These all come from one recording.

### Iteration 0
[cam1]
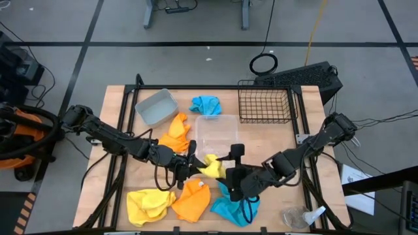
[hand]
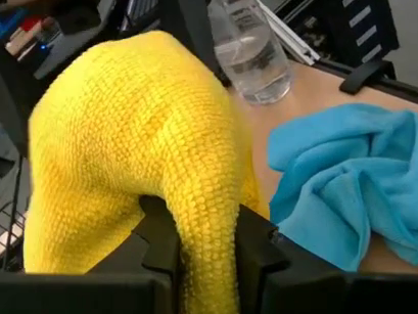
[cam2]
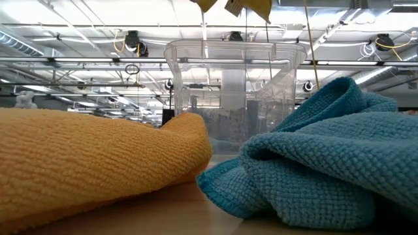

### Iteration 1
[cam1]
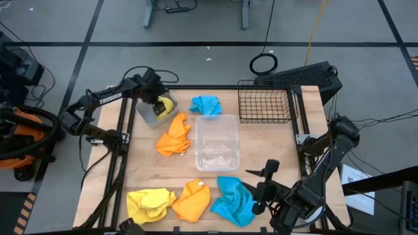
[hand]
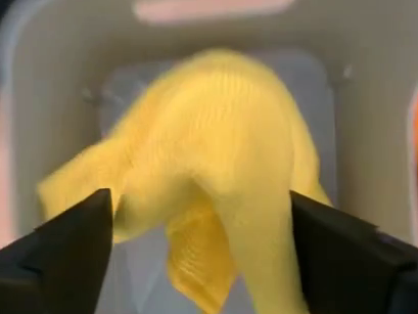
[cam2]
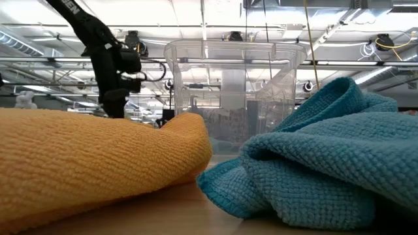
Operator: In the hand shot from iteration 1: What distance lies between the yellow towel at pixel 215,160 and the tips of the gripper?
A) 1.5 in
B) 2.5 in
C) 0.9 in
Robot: C
